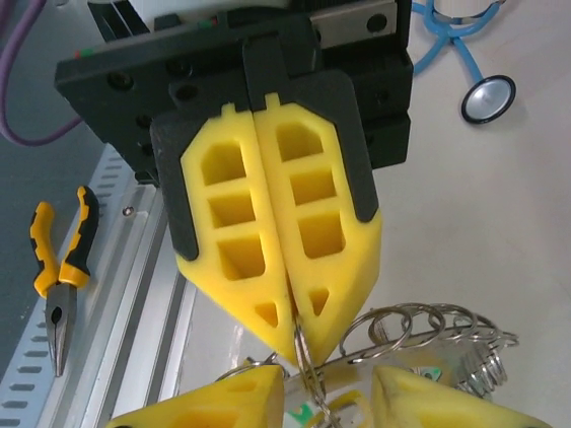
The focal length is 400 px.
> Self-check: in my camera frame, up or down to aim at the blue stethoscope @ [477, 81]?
up
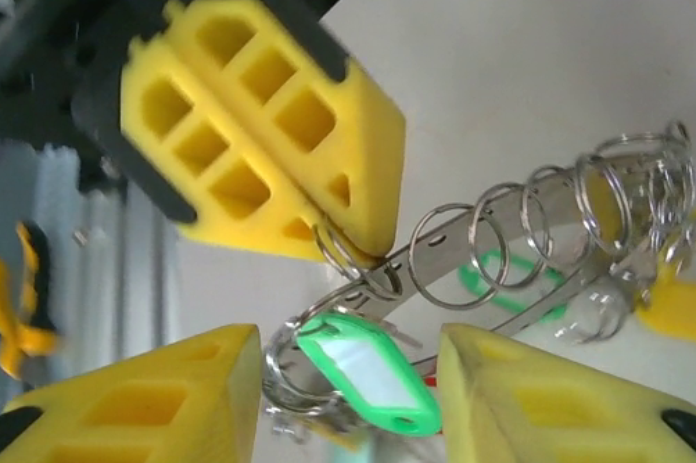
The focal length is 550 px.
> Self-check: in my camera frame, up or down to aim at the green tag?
down
